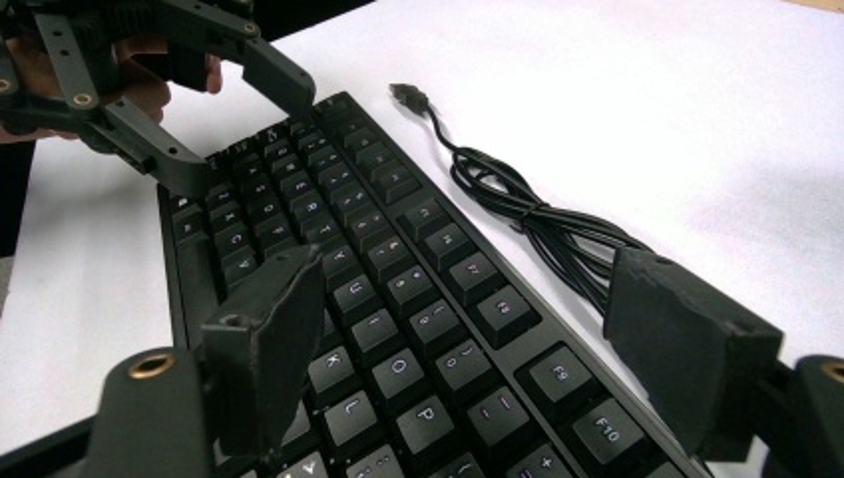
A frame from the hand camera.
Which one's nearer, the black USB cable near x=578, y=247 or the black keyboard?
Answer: the black keyboard
